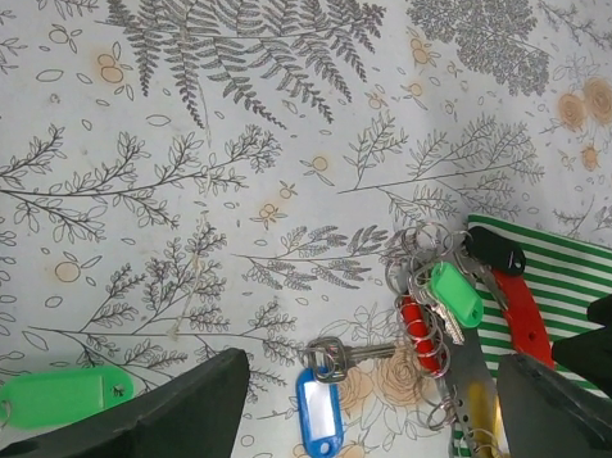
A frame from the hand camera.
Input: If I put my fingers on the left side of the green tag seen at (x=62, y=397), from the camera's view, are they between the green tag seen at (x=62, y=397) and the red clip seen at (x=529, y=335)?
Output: no
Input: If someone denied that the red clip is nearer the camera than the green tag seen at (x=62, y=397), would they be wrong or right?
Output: right
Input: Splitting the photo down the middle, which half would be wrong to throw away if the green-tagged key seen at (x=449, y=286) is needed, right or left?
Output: right
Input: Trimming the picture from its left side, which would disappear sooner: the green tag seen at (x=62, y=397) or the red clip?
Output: the green tag
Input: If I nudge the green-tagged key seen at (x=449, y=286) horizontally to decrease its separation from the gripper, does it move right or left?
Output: left
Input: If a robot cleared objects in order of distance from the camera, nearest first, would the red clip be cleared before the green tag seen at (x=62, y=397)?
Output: no
